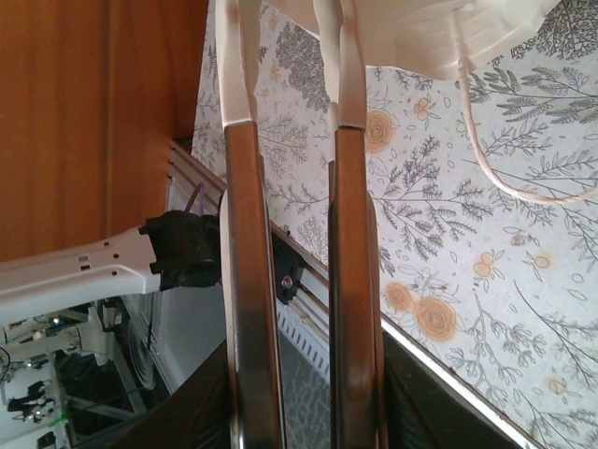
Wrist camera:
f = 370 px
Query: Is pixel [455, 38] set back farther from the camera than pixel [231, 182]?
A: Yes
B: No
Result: A: Yes
